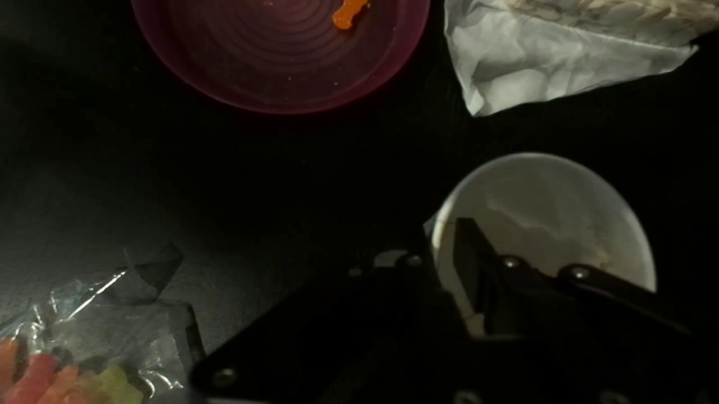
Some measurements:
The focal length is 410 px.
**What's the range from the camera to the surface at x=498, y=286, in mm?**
121

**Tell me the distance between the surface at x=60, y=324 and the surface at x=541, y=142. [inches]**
12

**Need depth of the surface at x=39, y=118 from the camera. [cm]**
25

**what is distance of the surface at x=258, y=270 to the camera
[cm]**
24

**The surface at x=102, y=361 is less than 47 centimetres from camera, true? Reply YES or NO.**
YES.

